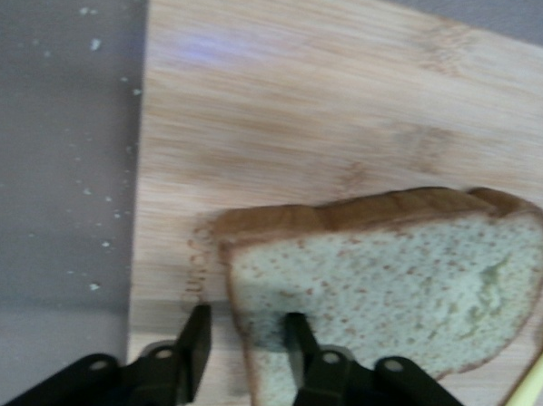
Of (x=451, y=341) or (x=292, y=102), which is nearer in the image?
(x=292, y=102)

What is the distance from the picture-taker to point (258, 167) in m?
0.133

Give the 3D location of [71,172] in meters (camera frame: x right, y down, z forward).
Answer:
(-0.078, -0.012, 0.136)

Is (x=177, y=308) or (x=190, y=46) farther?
(x=177, y=308)

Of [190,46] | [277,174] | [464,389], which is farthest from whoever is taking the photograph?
[464,389]

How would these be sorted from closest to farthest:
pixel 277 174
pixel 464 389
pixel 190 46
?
pixel 190 46 → pixel 277 174 → pixel 464 389

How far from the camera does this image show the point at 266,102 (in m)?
0.122

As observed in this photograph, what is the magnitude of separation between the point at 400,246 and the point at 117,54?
125mm

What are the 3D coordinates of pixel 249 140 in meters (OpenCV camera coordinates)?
(-0.008, -0.023, 0.128)

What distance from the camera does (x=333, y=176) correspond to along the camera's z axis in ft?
0.457

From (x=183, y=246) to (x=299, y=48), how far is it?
0.087 metres

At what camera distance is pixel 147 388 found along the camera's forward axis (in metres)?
0.094

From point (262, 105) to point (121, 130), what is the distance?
0.179ft

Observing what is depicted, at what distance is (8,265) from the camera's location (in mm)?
150

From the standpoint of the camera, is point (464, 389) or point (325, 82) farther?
point (464, 389)

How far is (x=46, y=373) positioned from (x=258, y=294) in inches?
5.12

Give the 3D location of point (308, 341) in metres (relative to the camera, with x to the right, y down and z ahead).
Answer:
(0.014, 0.051, 0.129)

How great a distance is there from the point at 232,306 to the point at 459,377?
0.166 metres

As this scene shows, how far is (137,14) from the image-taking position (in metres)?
0.115

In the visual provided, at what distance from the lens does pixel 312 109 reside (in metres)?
0.125

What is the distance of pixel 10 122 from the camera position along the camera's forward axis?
0.125 metres

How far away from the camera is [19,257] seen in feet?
0.490

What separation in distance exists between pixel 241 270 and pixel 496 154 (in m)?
0.115
